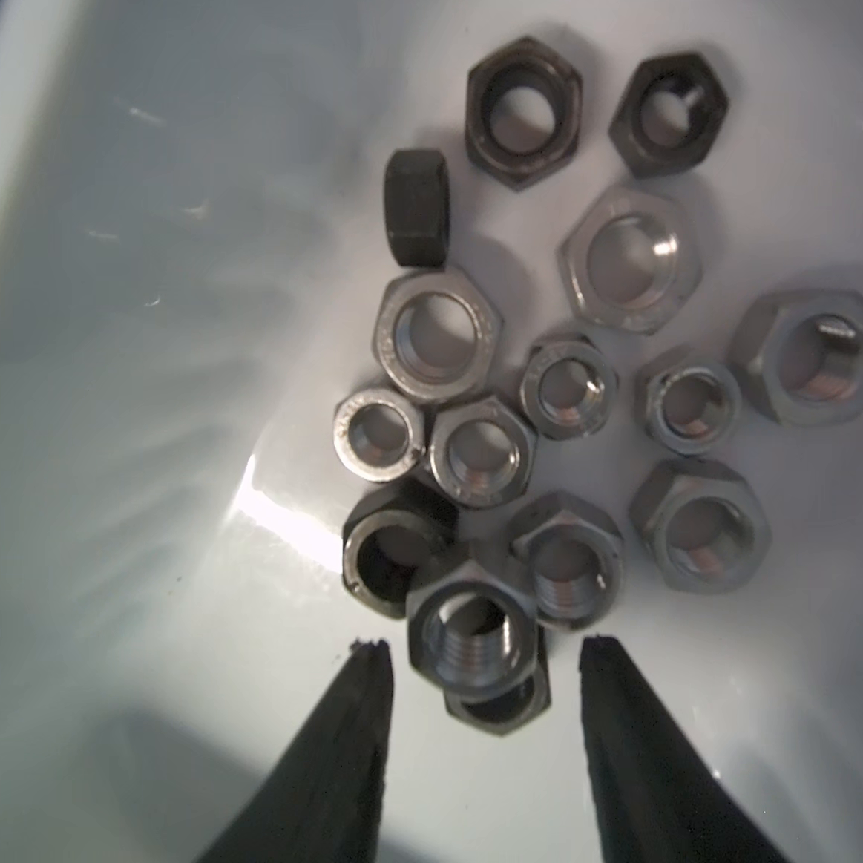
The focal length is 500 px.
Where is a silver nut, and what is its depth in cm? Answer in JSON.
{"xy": [809, 354], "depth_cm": 10.3}
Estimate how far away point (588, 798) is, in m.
0.126
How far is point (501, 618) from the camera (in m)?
0.105
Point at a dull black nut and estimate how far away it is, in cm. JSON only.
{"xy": [413, 187], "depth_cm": 8.7}
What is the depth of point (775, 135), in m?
0.097
